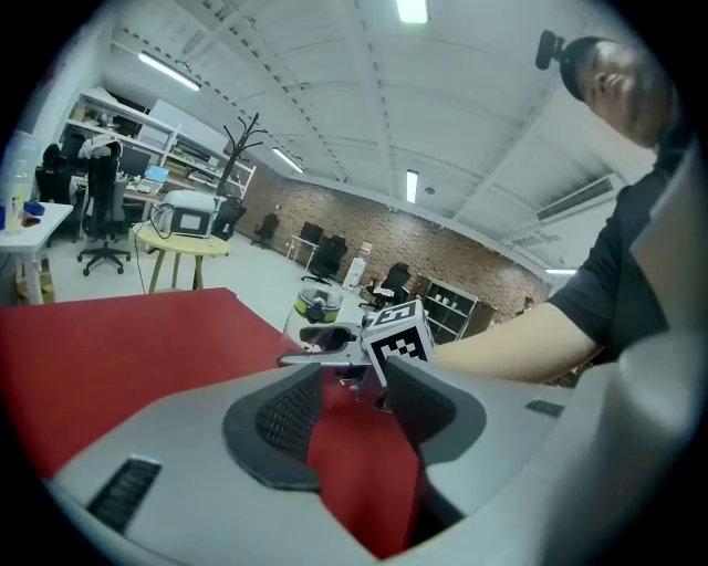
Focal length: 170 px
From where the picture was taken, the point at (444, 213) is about 3.92 m away.
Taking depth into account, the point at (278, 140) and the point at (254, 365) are 5.07 m apart.
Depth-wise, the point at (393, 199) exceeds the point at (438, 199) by 0.67 m.
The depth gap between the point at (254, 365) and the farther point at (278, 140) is 3.01 m.
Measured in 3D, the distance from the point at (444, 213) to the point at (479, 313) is 2.87 m.
